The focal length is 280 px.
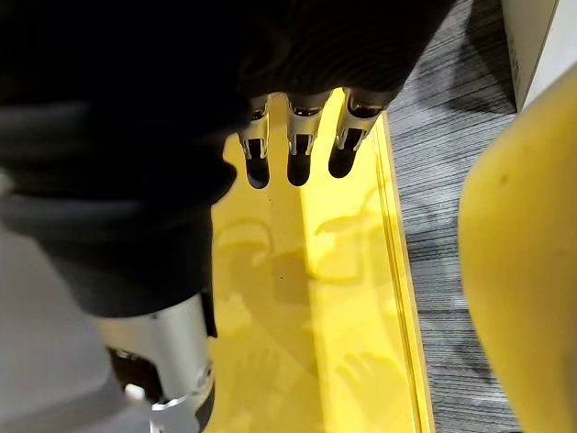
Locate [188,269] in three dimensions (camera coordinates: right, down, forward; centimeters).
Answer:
(-2.3, 1.2, 6.1)

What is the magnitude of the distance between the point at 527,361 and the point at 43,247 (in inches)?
6.58

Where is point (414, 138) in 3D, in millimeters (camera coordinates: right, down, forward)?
(251, -157, 573)

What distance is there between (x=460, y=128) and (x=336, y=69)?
57.4cm

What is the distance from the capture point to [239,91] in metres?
0.055

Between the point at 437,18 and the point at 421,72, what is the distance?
61.0 centimetres

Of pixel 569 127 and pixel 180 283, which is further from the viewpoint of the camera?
pixel 569 127

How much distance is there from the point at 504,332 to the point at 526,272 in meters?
0.032

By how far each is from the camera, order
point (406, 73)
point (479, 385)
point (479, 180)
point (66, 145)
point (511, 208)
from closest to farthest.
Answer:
point (66, 145)
point (406, 73)
point (511, 208)
point (479, 180)
point (479, 385)

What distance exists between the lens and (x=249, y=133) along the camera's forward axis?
133mm

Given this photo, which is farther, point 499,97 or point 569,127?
point 499,97

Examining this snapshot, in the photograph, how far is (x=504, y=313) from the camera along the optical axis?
0.385 ft

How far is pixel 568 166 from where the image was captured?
0.090 m

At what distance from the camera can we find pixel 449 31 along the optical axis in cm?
54.8

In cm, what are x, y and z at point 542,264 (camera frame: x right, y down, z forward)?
(9.0, 1.7, 10.0)

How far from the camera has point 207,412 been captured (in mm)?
78

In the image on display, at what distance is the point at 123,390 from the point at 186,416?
19 mm

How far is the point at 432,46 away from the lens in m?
0.564

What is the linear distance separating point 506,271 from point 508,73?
1.833ft

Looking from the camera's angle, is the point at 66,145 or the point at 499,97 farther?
the point at 499,97

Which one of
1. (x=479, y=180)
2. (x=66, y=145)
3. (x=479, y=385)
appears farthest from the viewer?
(x=479, y=385)

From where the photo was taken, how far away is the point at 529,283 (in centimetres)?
10.5

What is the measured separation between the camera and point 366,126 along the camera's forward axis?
0.398 feet
